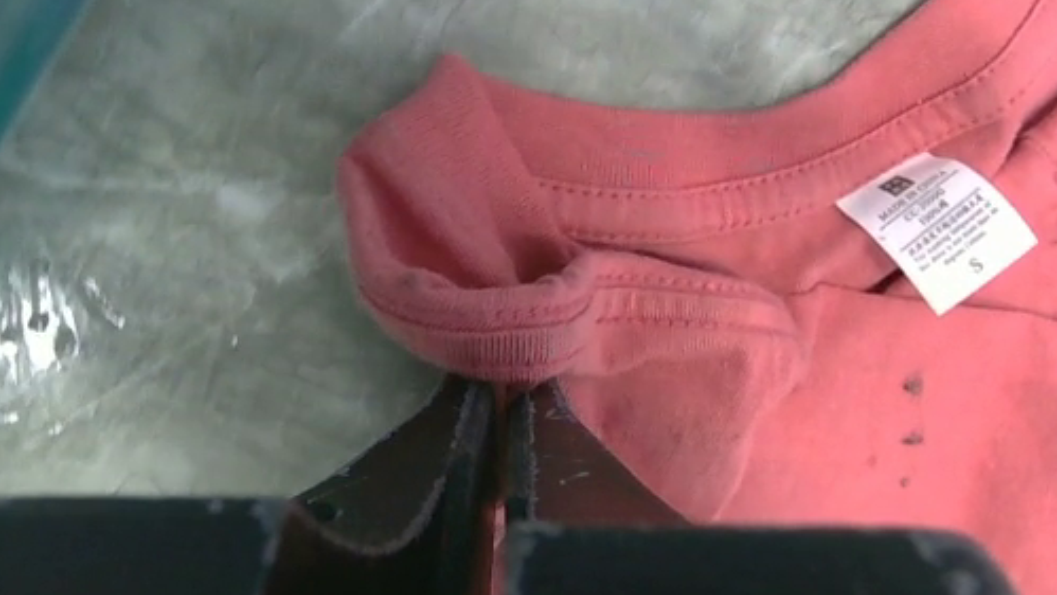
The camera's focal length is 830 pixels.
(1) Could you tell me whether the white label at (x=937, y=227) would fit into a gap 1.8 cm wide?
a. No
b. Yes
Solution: a
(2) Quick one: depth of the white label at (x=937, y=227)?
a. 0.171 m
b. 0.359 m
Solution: a
